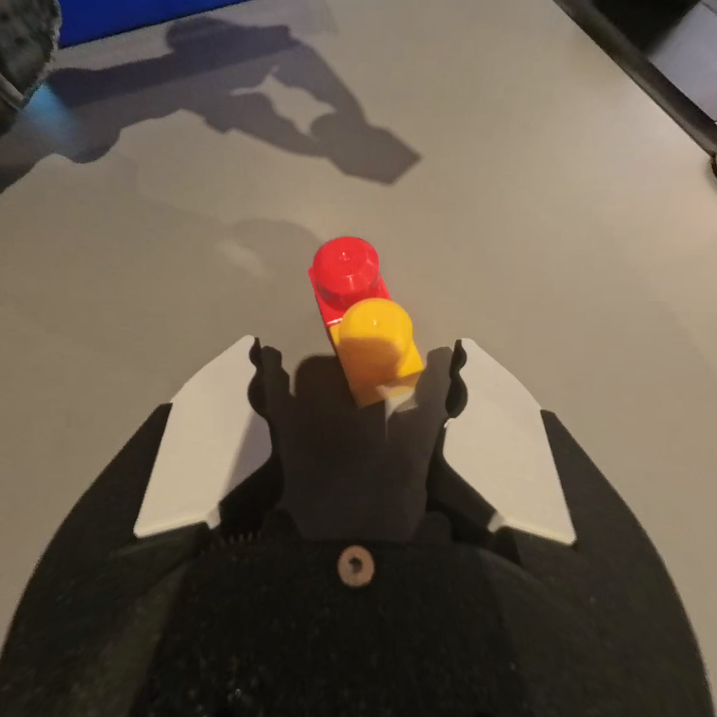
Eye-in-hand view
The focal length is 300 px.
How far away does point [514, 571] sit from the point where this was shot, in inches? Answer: It's roughly 2 in from the lens.
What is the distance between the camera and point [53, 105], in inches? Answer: 10 in.
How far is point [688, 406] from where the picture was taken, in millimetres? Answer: I'd estimate 146 mm.
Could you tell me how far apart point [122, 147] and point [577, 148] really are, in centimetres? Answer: Roughly 33 cm in a straight line.
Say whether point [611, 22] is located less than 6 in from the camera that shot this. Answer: nope
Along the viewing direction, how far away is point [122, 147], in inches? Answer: Around 9 in.
